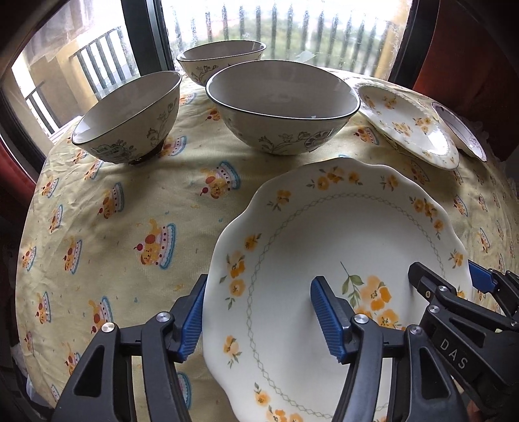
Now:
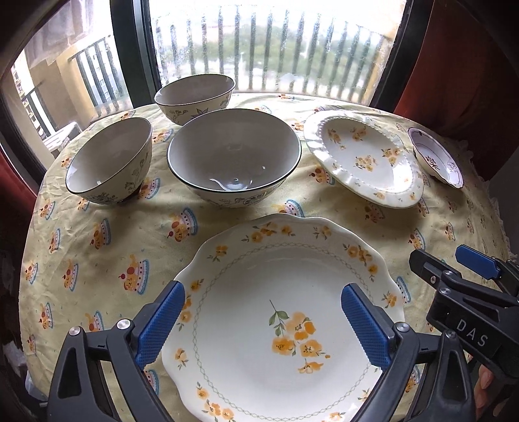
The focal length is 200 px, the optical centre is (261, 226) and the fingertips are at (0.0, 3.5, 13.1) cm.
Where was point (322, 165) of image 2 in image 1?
[368, 122]
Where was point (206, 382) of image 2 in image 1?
[266, 382]
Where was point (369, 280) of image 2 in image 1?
[436, 238]
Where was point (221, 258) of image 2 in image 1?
[282, 207]
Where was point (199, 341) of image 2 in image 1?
[255, 323]
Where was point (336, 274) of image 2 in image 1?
[405, 231]
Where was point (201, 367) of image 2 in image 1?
[259, 361]
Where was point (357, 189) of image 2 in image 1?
[407, 146]
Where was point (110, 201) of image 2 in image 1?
[126, 155]
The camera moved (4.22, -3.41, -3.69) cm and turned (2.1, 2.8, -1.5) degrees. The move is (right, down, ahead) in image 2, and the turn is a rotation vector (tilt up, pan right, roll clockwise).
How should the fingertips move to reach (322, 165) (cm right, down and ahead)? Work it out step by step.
Same point in image 1: (368, 122)
Lens distortion: too large to triangulate
Estimated depth ≈ 21.7 cm
Right of the camera ≈ 7.1 cm
Down from the camera ≈ -7.2 cm
Offset = (right, down, depth) - fingertips = (7.1, -7.2, 21.7) - (0.0, 3.5, 13.1) = (7.1, -10.7, 8.6) cm
Between the fingers? no
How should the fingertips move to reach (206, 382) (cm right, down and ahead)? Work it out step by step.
Same point in image 1: (266, 382)
Lens distortion: too large to triangulate
Estimated depth ≈ 12.2 cm
Right of the camera ≈ -4.5 cm
Down from the camera ≈ 12.7 cm
Offset = (right, down, depth) - fingertips = (-4.5, 12.7, 12.2) - (0.0, 3.5, 13.1) = (-4.5, 9.2, -0.9) cm
Between the fingers? no
